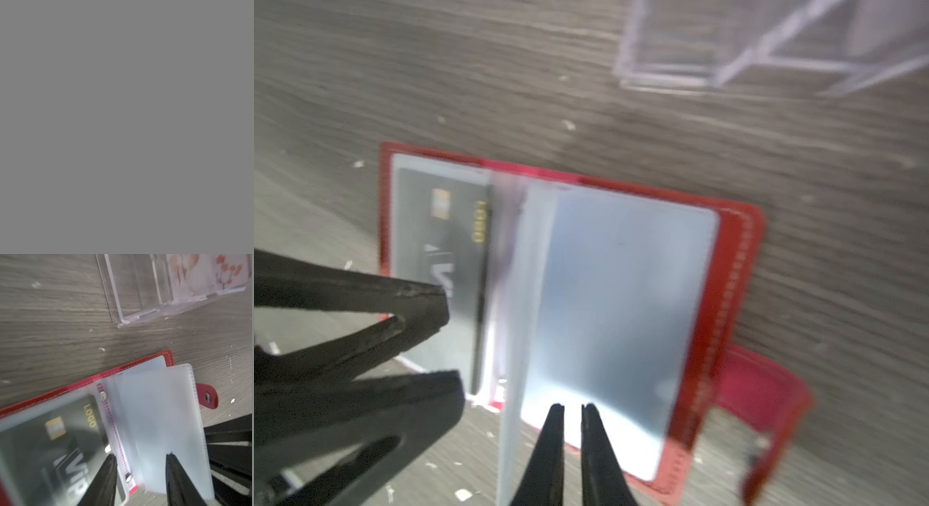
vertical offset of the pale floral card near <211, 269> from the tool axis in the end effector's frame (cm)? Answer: up: 10.5
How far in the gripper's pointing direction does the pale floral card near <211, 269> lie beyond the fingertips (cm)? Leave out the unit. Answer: 7.2
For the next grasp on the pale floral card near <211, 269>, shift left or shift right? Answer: right
